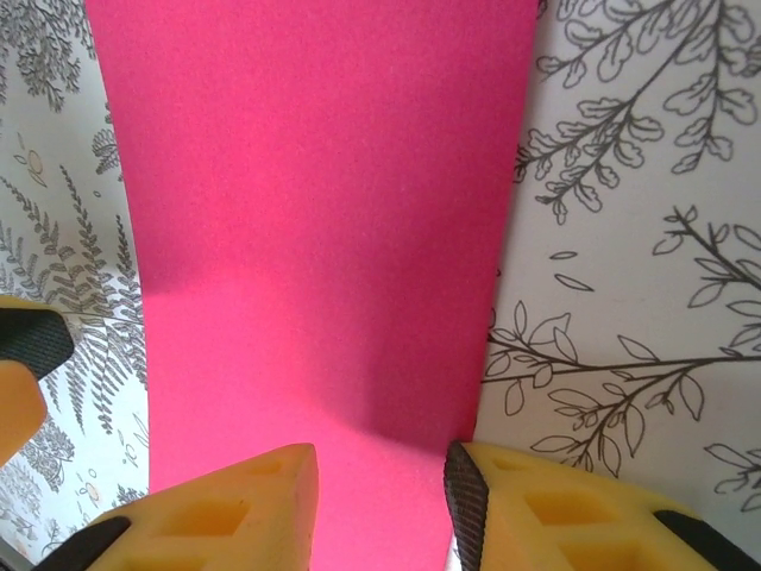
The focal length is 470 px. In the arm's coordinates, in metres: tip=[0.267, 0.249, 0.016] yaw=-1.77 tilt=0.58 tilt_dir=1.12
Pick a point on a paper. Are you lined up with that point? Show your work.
Paper: pixel (321, 202)
Spot straight below the gripper: (402, 448)
Error right in the picture ≈ -0.016 m
Error up in the picture ≈ 0.051 m
Picture right, in the arm's axes = (cos(yaw), sin(yaw)) = (cos(-1.77), sin(-1.77)) = (-0.198, -0.980)
Picture up, in the arm's axes = (-sin(yaw), cos(yaw)) = (0.980, -0.198)
Move = error right × picture right + error up × picture up = -0.016 × (-0.198, -0.980) + 0.051 × (0.980, -0.198) = (0.053, 0.006) m
Target = tip + move = (0.267, 0.249) + (0.053, 0.006) = (0.320, 0.255) m
Length of the move = √(0.053² + 0.006²) = 0.053 m
Lined up (within 0.02 m)? 0.053 ≥ 0.02, so no
